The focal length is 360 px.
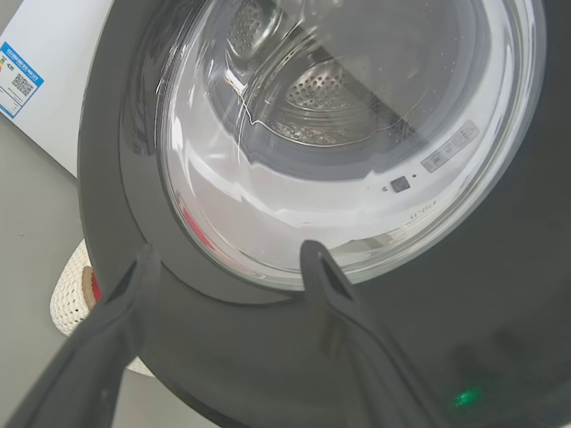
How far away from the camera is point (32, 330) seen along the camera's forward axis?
46.5 cm

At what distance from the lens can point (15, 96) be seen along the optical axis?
48.6 cm

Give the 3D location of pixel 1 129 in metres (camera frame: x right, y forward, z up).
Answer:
(-0.466, 0.517, 0.138)

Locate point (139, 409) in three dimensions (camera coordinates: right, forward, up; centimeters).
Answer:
(-23.6, 56.8, -32.1)

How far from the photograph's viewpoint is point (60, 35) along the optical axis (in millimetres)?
418

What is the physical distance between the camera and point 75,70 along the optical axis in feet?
1.482

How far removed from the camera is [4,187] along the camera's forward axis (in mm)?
492

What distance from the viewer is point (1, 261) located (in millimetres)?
458

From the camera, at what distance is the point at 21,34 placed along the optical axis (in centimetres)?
42.0

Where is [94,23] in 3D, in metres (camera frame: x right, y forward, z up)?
(-0.239, 0.407, 0.242)

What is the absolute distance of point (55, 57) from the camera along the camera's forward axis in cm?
44.0

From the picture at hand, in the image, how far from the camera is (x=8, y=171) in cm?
50.6
